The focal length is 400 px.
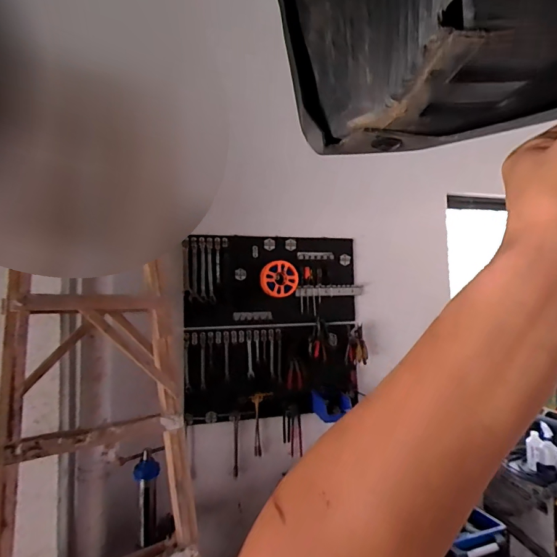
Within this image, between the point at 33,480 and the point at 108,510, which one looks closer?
the point at 33,480

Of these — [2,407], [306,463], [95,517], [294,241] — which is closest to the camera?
[306,463]

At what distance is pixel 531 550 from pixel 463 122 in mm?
2119

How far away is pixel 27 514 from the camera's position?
1251 mm

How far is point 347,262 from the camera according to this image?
6.825ft

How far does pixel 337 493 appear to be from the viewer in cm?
19.9

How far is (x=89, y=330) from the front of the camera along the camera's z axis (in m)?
1.262

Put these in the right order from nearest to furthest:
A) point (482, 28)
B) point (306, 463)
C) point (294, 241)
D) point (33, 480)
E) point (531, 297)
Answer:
point (482, 28) → point (531, 297) → point (306, 463) → point (33, 480) → point (294, 241)

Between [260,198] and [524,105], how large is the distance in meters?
1.730

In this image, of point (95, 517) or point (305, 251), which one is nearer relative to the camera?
point (95, 517)

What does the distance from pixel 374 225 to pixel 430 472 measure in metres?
2.200

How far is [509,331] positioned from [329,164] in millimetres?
1991

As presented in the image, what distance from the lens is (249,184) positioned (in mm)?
1844

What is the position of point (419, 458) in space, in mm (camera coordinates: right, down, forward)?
(67, 85, 189)

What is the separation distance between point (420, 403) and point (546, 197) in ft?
0.366

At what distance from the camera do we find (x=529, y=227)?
0.183 meters

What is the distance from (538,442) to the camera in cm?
184.6

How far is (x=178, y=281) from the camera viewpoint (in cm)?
178.1

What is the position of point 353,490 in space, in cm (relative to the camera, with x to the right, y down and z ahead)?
(3.7, 10.4, 19.6)

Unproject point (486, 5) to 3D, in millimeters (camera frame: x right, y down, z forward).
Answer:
(74, -97, 141)

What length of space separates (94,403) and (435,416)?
1.504 m

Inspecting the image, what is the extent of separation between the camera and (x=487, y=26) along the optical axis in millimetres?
148

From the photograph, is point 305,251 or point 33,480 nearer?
point 33,480
